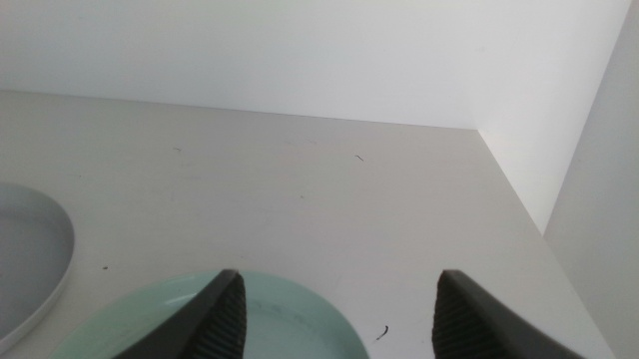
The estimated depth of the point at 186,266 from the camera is 359 mm.
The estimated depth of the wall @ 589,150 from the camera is 595 mm.
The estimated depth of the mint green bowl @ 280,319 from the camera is 315 mm.
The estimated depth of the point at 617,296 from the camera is 517 mm.
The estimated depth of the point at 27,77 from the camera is 618 mm.
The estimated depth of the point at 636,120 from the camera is 508 mm.
